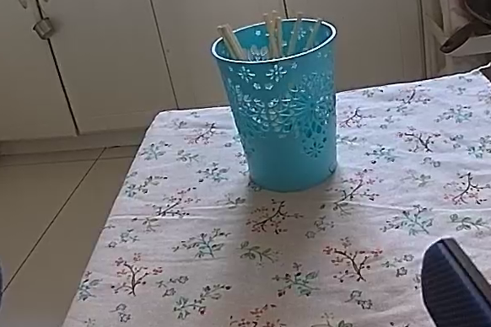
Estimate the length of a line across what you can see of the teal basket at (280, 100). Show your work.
Actual size ≈ 10.6 cm
Edges: (234, 118), (334, 101)
Size in the image = √((334 − 234)² + (118 − 101)²) = 101 px
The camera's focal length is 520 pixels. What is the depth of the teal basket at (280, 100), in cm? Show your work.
Depth = focal length × actual size / size in the image = 520 × 10.6 / 101 = 54.6 cm
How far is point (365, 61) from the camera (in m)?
1.397
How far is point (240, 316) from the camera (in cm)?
39.9
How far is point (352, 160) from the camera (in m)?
0.584
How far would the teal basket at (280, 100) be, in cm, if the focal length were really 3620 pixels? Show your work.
Depth = focal length × actual size / size in the image = 3620 × 10.6 / 101 = 379.9 cm
